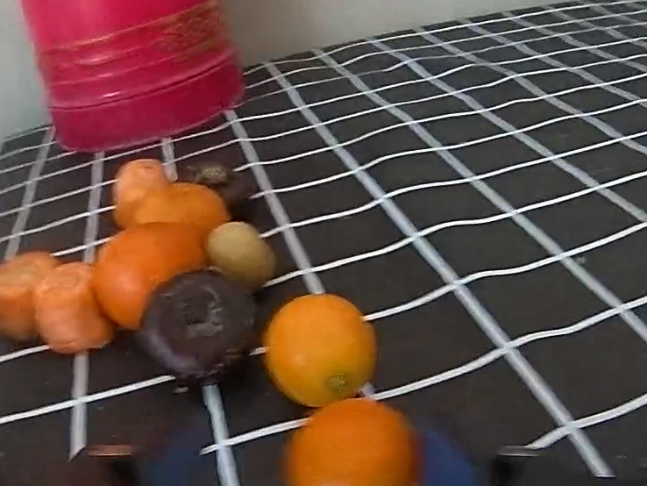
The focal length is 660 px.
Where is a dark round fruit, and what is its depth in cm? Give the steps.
Location: (197, 327)
Endpoints: (158, 365), (240, 283)
Size in the image = √((240 - 158)² + (365 - 283)²) = 116 px
Real size ≈ 3.6 cm
Distance from the camera = focal length × real size / size in the image = 660 × 3.6 / 116 = 20.5 cm
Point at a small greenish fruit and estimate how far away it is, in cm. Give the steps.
Location: (241, 255)
Endpoints: (211, 232), (275, 274)
Size in the image = √((275 - 211)² + (274 - 232)²) = 77 px
Real size ≈ 2.8 cm
Distance from the camera = focal length × real size / size in the image = 660 × 2.8 / 77 = 24.0 cm
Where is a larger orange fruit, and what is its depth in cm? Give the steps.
Location: (147, 268)
Endpoints: (100, 306), (188, 224)
Size in the image = √((188 - 100)² + (306 - 224)²) = 120 px
Real size ≈ 4.3 cm
Distance from the camera = focal length × real size / size in the image = 660 × 4.3 / 120 = 23.6 cm
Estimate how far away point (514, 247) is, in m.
0.244
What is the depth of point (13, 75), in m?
0.506
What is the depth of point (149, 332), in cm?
19.9
